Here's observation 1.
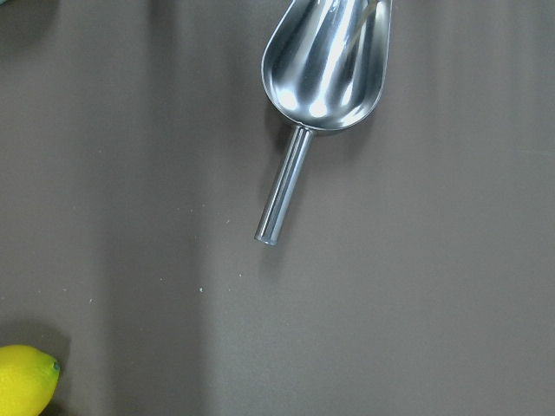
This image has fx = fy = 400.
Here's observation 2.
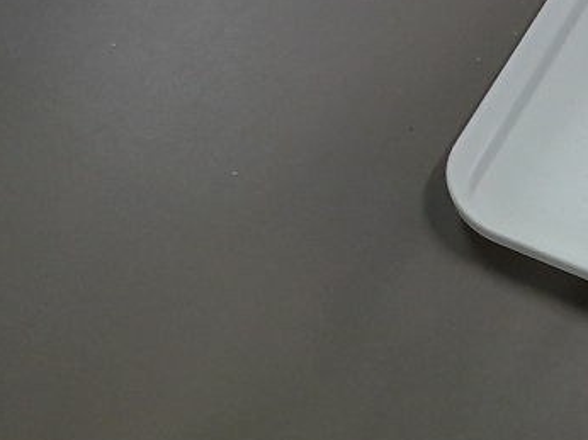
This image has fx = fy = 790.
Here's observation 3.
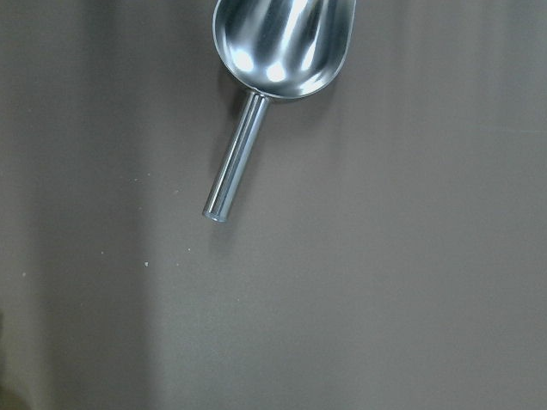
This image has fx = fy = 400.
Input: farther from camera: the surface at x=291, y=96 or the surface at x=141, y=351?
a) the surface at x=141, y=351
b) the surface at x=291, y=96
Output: a) the surface at x=141, y=351
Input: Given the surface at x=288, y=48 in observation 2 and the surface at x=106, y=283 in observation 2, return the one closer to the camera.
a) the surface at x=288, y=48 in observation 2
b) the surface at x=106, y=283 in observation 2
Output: b) the surface at x=106, y=283 in observation 2
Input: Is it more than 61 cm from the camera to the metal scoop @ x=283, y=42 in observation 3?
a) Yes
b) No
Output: b) No
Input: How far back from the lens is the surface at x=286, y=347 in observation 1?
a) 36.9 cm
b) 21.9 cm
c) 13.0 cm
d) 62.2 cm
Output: a) 36.9 cm
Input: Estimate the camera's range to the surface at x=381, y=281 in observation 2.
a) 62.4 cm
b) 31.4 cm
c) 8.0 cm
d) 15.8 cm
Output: b) 31.4 cm
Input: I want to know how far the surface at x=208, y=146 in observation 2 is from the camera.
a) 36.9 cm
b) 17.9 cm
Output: a) 36.9 cm
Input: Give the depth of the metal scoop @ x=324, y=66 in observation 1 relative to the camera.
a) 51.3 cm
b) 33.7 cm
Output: b) 33.7 cm
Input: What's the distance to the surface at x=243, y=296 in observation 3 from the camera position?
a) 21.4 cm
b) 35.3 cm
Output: b) 35.3 cm
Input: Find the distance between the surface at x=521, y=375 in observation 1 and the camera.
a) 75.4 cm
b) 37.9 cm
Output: b) 37.9 cm
